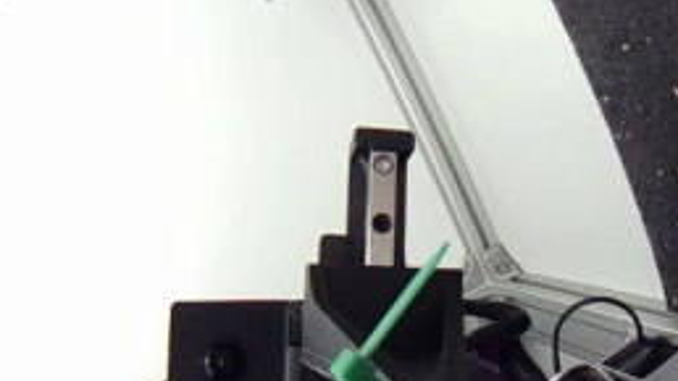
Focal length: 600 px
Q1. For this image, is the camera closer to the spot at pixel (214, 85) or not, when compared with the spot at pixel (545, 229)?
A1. nope

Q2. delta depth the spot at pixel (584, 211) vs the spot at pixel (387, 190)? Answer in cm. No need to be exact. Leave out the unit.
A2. 37

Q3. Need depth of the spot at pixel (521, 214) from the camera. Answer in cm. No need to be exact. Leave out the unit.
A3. 71

